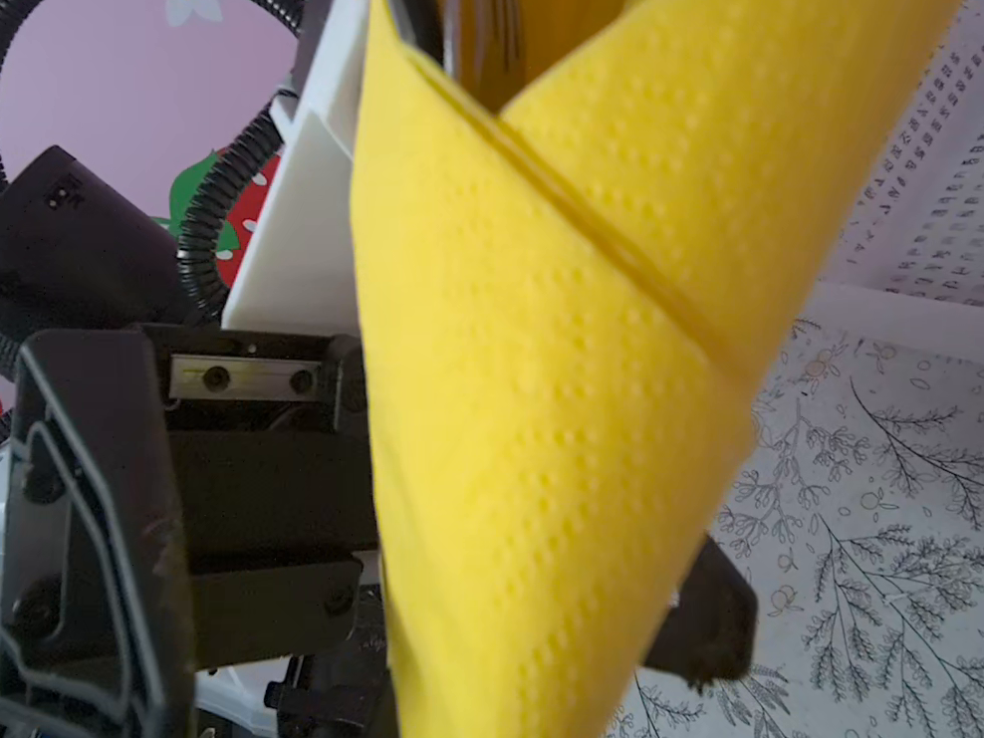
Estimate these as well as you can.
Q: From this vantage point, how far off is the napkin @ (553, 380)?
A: approx. 2.2 in
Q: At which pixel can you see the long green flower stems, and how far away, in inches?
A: I don't see the long green flower stems anywhere in the frame.
